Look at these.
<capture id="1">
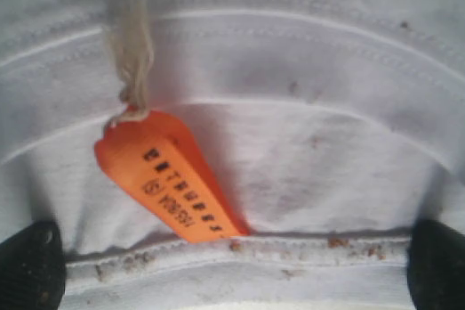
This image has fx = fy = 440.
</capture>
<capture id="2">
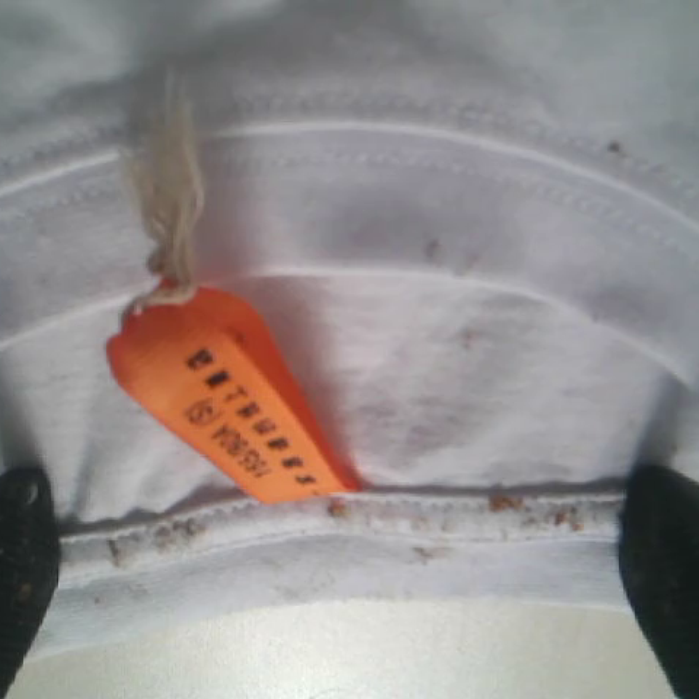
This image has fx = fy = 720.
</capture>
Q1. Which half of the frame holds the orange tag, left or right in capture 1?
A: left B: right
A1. A

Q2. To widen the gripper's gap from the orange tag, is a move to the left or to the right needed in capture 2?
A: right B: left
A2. A

